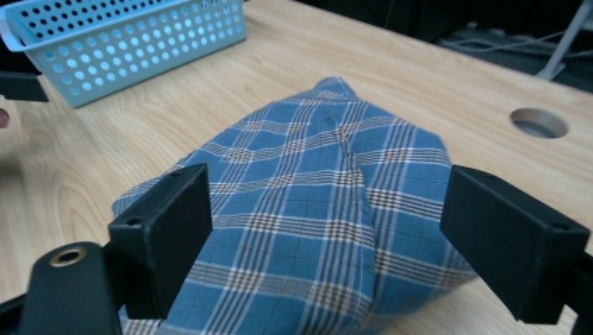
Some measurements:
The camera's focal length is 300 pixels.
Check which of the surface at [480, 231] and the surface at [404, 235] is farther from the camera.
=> surface at [404, 235]
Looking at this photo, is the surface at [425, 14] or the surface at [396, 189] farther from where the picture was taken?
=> surface at [425, 14]
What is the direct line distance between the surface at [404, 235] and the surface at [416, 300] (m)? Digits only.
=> 0.033
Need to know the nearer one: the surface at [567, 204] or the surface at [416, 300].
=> surface at [416, 300]
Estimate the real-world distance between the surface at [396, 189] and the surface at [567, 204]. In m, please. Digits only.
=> 0.171
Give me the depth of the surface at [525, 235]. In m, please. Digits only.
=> 0.068
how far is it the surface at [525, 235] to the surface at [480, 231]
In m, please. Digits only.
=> 0.015
